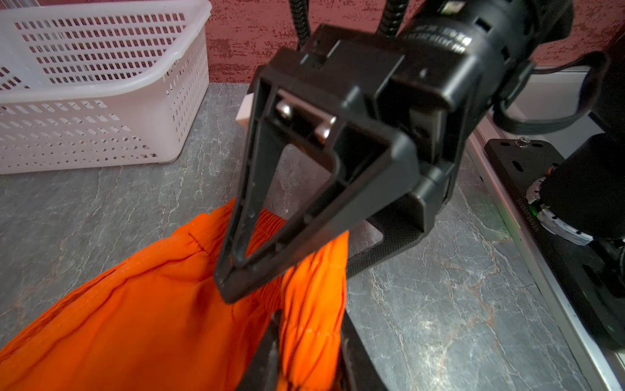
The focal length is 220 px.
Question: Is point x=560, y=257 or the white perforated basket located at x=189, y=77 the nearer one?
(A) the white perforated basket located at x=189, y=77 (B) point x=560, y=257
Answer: (B)

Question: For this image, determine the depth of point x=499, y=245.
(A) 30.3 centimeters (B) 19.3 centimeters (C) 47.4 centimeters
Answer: (B)

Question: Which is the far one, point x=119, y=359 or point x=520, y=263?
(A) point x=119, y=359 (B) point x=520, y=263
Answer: (B)

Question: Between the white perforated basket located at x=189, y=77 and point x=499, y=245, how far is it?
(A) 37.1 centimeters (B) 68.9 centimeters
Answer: (A)

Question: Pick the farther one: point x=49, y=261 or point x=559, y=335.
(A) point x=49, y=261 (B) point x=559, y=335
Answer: (A)

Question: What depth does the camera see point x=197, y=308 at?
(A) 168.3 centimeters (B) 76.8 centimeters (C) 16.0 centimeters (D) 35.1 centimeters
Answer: (C)

